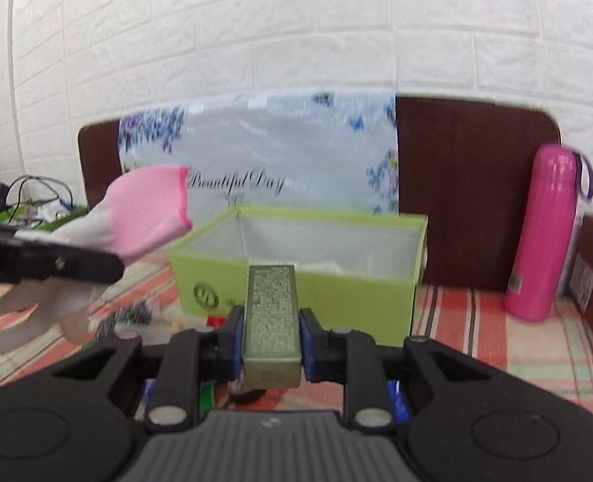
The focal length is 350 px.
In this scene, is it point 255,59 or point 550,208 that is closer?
point 550,208

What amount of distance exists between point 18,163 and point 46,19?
47.3 cm

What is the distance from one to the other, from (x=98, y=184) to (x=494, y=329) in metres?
0.750

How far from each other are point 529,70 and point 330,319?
38.7 centimetres

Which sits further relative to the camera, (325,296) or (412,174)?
(412,174)

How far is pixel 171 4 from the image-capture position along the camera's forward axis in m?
0.466

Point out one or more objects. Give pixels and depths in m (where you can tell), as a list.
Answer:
- small olive box [271,315]: 0.120 m
- counter [505,348]: 0.313 m
- green bin [302,278]

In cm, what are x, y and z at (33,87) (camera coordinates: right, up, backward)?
(-69.8, 40.9, -67.9)

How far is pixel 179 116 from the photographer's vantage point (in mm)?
514

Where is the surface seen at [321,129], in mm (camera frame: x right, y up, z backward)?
(33, 144, -442)

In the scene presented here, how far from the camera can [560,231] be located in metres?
0.308

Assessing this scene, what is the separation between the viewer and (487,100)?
0.359 m

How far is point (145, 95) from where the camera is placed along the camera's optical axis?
1.814 feet

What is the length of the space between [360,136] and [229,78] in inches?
8.72

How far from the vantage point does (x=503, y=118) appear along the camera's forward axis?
350mm

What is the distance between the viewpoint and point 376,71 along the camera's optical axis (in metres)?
0.408

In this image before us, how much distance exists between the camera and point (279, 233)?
513 mm

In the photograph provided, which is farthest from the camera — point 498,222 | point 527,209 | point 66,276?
point 498,222
